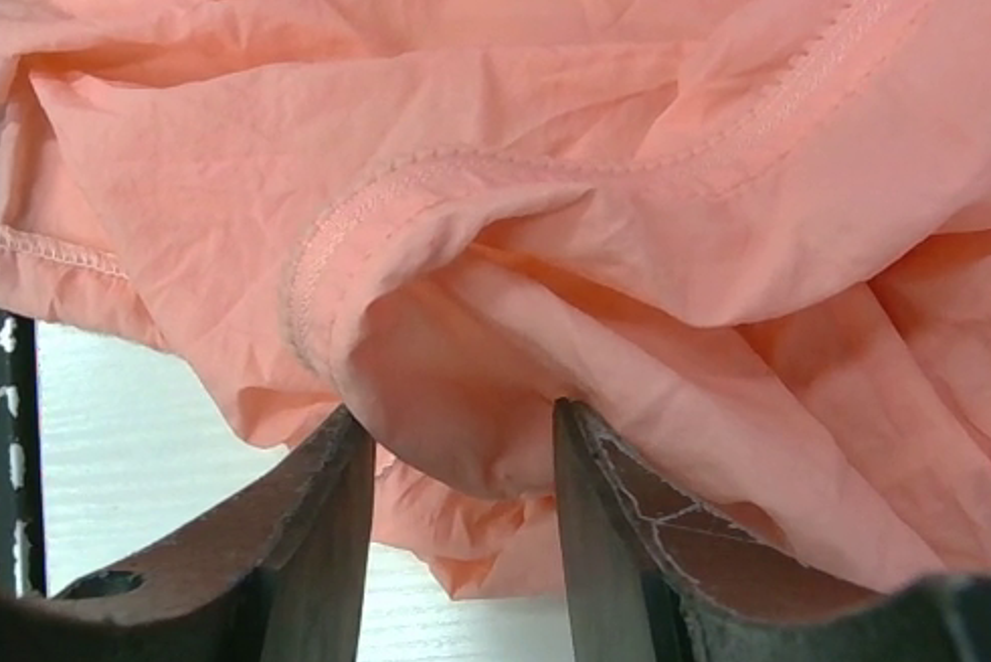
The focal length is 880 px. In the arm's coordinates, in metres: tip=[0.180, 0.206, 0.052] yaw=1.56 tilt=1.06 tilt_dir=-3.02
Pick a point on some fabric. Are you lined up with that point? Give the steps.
Fabric: pixel (787, 138)
Going straight down, the gripper lands at: (461, 416)
Gap right in the picture ≈ 0.056 m
Gap up in the picture ≈ 0.044 m
Picture right, in the arm's axes = (cos(yaw), sin(yaw)) = (cos(1.56), sin(1.56)) = (0.011, 1.000)
Picture up, in the arm's axes = (-sin(yaw), cos(yaw)) = (-1.000, 0.011)
Move = gap right × picture right + gap up × picture up = 0.056 × (0.011, 1.000) + 0.044 × (-1.000, 0.011) = (-0.043, 0.056) m
Target = tip + move = (0.180, 0.206) + (-0.043, 0.056) = (0.137, 0.262) m
Distance to move = √((-0.043)² + 0.056²) = 0.071 m
Lined up (within 0.02 m)? 0.071 ≥ 0.02, so no
